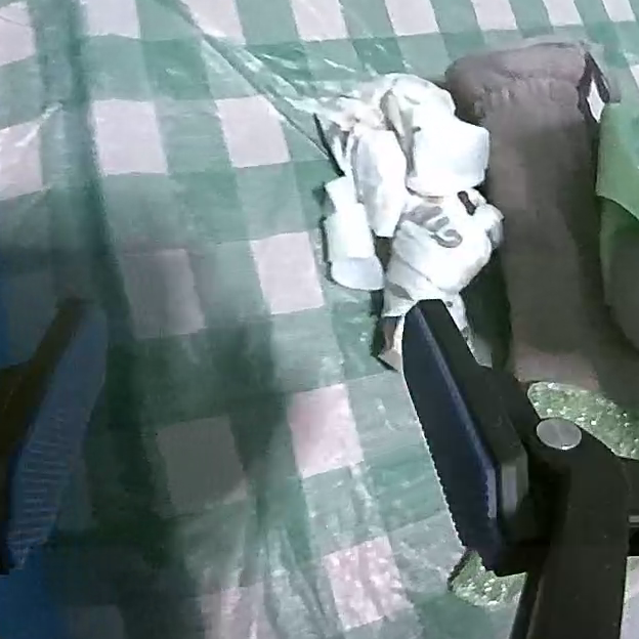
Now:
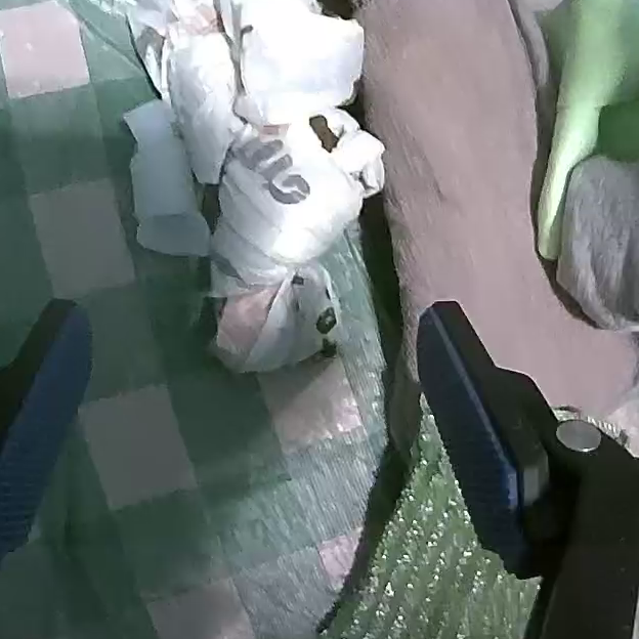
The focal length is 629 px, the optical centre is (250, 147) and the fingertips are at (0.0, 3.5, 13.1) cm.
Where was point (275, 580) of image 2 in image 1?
[419, 537]
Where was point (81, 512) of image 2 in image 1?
[281, 477]
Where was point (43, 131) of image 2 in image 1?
[257, 194]
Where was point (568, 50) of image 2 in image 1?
[602, 147]
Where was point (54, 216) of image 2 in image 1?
[268, 256]
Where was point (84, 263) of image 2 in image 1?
[289, 291]
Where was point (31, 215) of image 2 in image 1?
[252, 254]
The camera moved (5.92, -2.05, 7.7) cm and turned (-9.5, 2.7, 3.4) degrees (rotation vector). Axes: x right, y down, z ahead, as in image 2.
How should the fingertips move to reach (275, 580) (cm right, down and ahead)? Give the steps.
In image 1: (419, 537)
Lens distortion: large, but it has little effect on this depth
Corrected for the turn = (419, 537) rotated by (9.5, -2.7, -3.4) degrees = (393, 393)
Disparity in y = 393 - 580 = -187 px
Pixels from centre = 393 - 147 = 246 px
Depth = (focal length × move down - pixels from centre × move ahead) / disparity = (629 × (-2.05) - 246 × 7.7) / (-187) = (-1289.45 - 1894.2) / (-187) = -3183.65 / (-187) = 17.0 cm
Right of the camera ≈ 0.8 cm
Down from the camera ≈ 14.1 cm
Offset = (right, down, depth) - fingertips = (0.8, 14.1, 17.0) - (0.0, 3.5, 13.1) = (0.8, 10.6, 3.9) cm
If I closed now, would that point be between the fingertips? no
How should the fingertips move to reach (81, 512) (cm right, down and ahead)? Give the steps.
In image 1: (281, 477)
Lens distortion: too large to triangulate
Estimated depth ≈ 16.3 cm
Right of the camera ≈ -5.1 cm
Down from the camera ≈ 11.1 cm
Offset = (right, down, depth) - fingertips = (-5.1, 11.1, 16.3) - (0.0, 3.5, 13.1) = (-5.1, 7.6, 3.2) cm
If I closed now, would that point be between the fingertips? no
